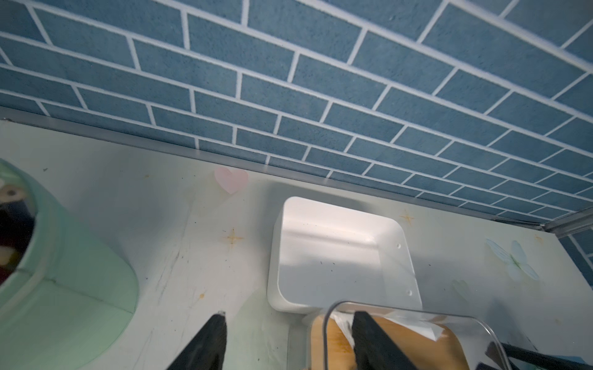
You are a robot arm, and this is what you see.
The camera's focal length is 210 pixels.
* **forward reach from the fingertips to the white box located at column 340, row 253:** 18.8 cm
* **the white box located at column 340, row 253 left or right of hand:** right
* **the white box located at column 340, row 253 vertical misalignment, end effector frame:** down 12.9 cm
